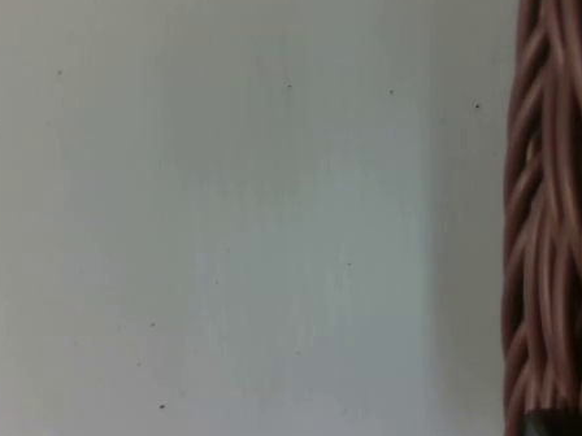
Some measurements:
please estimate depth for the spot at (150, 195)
225 mm.
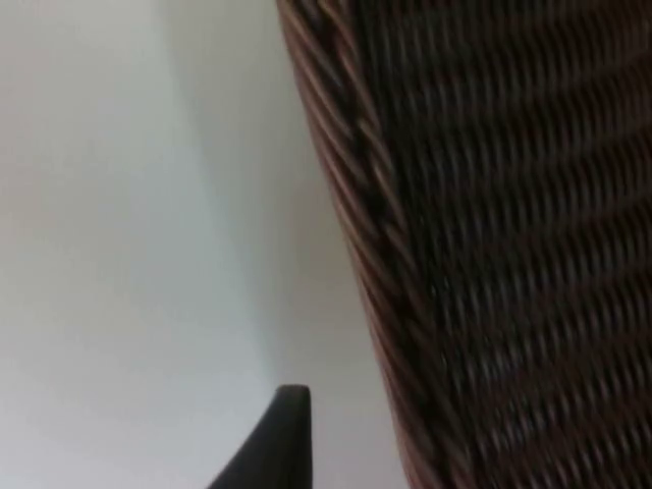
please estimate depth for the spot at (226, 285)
202 mm.
